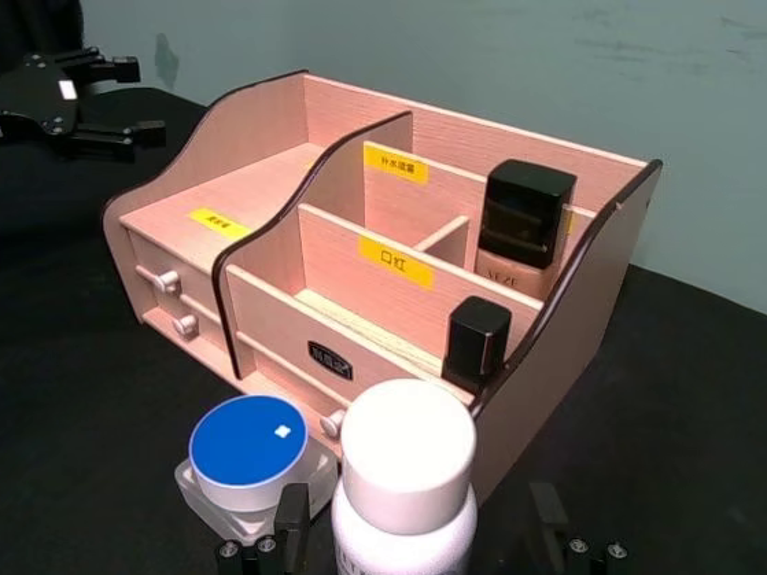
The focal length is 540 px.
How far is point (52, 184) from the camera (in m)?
0.57
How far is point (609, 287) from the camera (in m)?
0.31
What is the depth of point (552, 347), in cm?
25.9
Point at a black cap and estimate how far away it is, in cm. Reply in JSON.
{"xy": [528, 195], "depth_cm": 24.6}
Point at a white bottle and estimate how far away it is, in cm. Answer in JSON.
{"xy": [404, 500], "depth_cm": 13.1}
